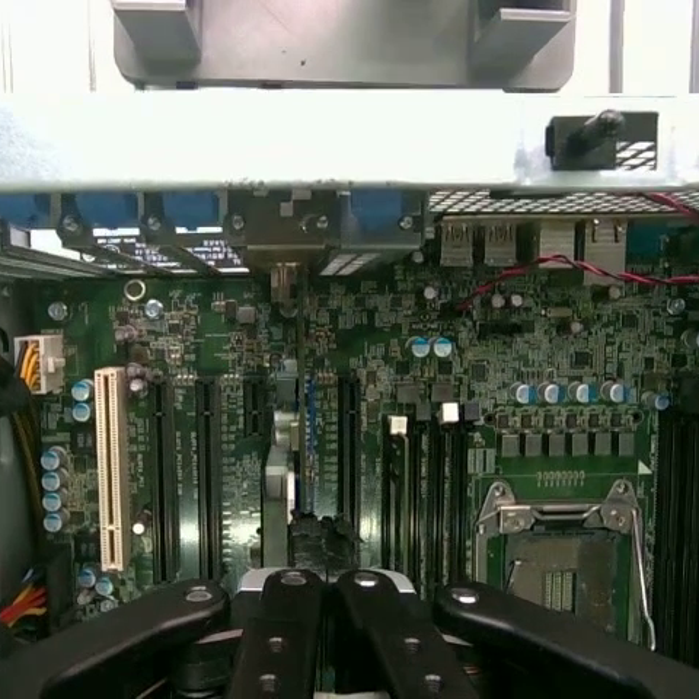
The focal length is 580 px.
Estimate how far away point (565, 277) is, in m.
0.25
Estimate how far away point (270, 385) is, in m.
0.25
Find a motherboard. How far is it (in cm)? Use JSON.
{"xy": [398, 421], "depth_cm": 23.4}
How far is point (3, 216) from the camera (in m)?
0.13
